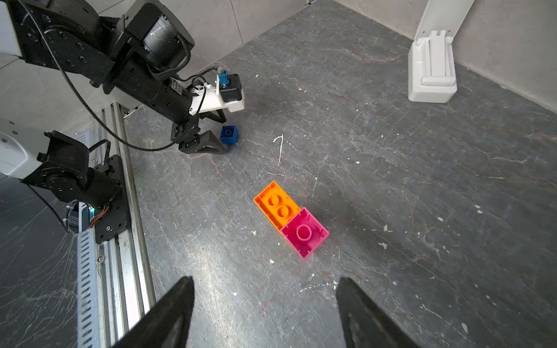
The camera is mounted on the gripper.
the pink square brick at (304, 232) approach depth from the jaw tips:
7.5 centimetres
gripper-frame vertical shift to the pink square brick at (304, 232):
Down 3.6 centimetres
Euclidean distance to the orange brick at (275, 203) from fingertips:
12.2 centimetres
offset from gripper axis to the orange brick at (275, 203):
Right 0.6 centimetres / down 3.5 centimetres
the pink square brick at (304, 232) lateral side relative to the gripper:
Right
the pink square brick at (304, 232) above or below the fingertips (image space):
Above
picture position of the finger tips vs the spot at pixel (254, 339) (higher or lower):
Higher
